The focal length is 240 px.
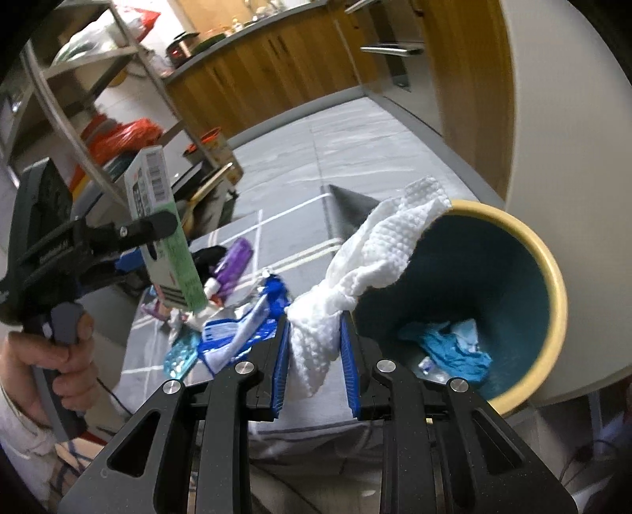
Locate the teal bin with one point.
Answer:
(553, 285)

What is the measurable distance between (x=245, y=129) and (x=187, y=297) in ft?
5.725

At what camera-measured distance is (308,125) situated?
1.368 metres

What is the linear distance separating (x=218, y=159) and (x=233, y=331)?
100.7 cm

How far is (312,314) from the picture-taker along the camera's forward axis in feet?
0.375

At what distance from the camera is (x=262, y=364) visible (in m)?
0.084

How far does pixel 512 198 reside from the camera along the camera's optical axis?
26.1cm

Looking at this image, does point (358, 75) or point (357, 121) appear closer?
point (357, 121)

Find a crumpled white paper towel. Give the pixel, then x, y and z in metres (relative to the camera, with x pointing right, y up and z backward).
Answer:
[375, 253], at (0.031, 0.004, -0.123)

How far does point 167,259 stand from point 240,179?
1193 millimetres

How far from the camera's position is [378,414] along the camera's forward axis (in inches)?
2.54

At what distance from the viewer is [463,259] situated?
313 mm

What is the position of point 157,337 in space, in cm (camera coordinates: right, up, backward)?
(-31.4, -15.0, -38.6)

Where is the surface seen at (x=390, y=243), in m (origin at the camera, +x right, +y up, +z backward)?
(0.038, 0.009, -0.123)

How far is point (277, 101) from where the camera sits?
1.406 m

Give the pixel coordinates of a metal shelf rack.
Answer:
[61,120]

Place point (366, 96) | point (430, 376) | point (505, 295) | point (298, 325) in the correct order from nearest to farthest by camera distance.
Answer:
point (298, 325)
point (505, 295)
point (430, 376)
point (366, 96)

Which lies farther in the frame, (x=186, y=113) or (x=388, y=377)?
(x=186, y=113)

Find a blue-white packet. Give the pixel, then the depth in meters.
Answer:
(245, 328), 0.279 meters

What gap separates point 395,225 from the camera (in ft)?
0.405
